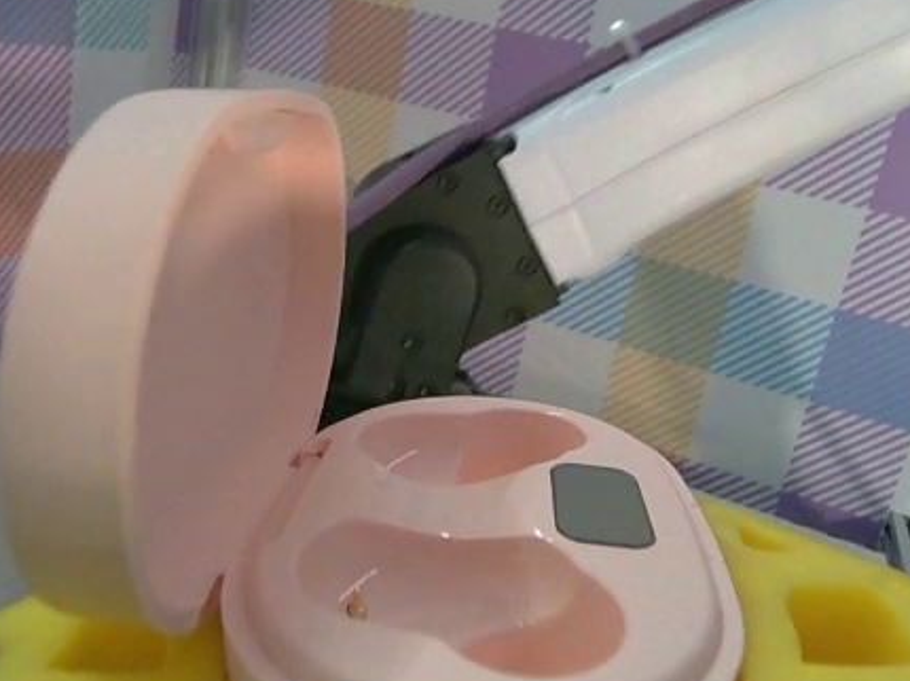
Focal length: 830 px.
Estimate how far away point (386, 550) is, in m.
0.07
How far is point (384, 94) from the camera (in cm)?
82.5
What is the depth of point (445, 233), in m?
0.26
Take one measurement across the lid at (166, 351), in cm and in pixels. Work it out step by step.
Physical span ≈ 3.5 cm
Edge pixels: (107, 617), (224, 92)
Span in pixels = √((224 − 107)² + (617 − 92)²) = 538 px
